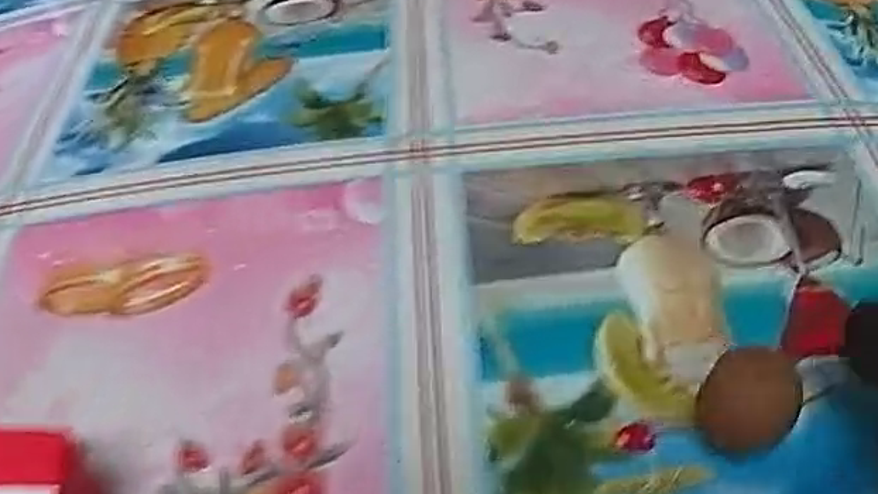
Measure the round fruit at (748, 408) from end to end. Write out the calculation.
Actual size ≈ 2.4 cm
Edges: (748, 346), (748, 456)
Apparent size = 456 − 346 = 110 px
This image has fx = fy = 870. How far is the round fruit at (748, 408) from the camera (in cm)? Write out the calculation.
Distance from the camera = focal length × actual size ÷ apparent size = 870 × 2.4 ÷ 110 = 19.0 cm
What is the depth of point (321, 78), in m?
0.299
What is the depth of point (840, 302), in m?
0.220
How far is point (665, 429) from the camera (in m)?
0.197
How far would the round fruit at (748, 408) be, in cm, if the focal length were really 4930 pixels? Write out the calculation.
Distance from the camera = focal length × actual size ÷ apparent size = 4930 × 2.4 ÷ 110 = 107.6 cm
